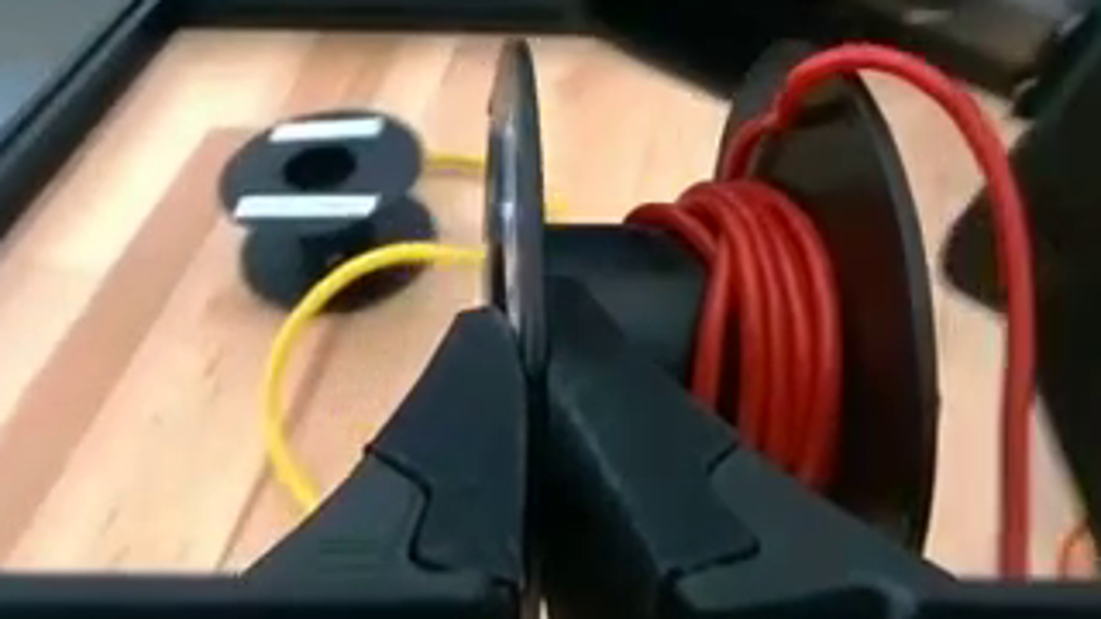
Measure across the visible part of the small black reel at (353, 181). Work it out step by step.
Actual span ≈ 6.1 cm
Opposite edges: (249, 233), (418, 149)
Span in pixels = √((418 − 249)² + (233 − 149)²) = 189 px
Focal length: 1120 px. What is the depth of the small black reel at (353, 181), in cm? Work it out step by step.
Distance from the camera = focal length × actual span / span in pixels = 1120 × 6.1 / 189 = 36.1 cm
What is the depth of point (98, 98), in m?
0.47
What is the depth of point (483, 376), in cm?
8.7
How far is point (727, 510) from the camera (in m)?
0.07
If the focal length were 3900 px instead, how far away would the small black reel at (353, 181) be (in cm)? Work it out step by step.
Distance from the camera = focal length × actual span / span in pixels = 3900 × 6.1 / 189 = 125.9 cm
